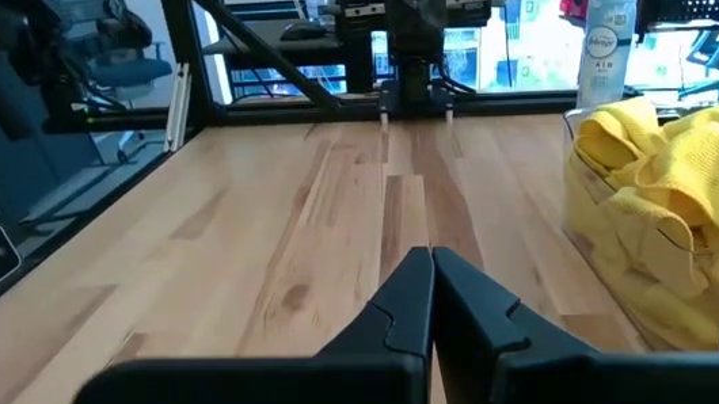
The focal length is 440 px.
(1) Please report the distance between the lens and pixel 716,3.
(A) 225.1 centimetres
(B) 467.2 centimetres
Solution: (A) 225.1 centimetres
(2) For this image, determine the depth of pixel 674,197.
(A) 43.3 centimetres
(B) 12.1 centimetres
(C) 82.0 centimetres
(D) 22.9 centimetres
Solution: (D) 22.9 centimetres
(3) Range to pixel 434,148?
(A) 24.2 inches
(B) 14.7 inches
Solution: (A) 24.2 inches
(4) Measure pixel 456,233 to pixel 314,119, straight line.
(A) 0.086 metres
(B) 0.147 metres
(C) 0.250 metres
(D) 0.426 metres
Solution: (D) 0.426 metres
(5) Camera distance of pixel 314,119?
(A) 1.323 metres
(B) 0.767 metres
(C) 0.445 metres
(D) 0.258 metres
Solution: (B) 0.767 metres
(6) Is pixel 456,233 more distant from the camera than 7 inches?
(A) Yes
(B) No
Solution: (A) Yes
